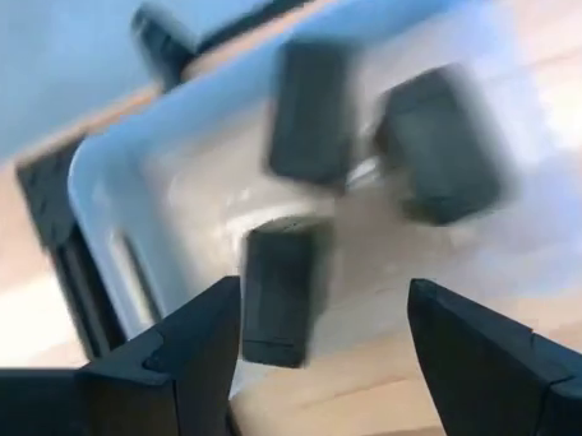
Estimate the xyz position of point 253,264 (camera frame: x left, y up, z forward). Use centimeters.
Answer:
(1.6, -2.0, 17.3)

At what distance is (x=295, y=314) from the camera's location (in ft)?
0.56

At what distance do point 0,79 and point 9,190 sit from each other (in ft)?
4.33

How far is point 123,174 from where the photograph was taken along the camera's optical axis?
9.82 inches

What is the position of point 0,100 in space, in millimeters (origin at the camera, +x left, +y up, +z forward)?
(945, 384, 1306)

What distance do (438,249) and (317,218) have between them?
0.07m

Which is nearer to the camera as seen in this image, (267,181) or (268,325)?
(268,325)

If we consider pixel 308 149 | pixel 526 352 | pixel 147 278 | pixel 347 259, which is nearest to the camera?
pixel 526 352

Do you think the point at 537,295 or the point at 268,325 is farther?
the point at 537,295

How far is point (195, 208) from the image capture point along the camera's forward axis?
0.883 ft

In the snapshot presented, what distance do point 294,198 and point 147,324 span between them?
112 mm

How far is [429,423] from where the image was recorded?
0.808 feet

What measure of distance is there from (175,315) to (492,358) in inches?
2.26

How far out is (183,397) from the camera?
0.205 ft

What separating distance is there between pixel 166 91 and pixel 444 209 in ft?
0.55

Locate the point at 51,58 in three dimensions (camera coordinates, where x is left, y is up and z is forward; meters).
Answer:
(0.747, 0.499, 1.262)

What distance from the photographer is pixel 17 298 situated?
0.973 ft

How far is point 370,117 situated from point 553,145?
99 millimetres

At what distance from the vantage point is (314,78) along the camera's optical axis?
0.546ft

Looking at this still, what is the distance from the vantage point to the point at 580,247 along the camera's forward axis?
0.23 metres

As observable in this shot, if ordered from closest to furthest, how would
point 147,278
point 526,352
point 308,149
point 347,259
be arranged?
point 526,352, point 308,149, point 147,278, point 347,259

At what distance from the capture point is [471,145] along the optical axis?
15.7 centimetres

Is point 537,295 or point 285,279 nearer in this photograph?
point 285,279
